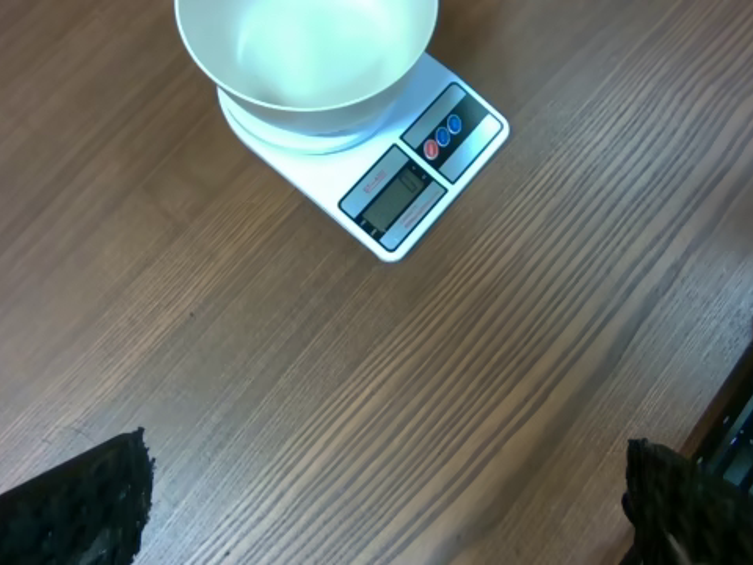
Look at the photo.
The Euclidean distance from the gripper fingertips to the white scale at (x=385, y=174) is 31.2 cm.
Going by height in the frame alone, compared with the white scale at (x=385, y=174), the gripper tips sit lower.
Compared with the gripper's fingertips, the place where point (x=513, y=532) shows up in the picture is lower.
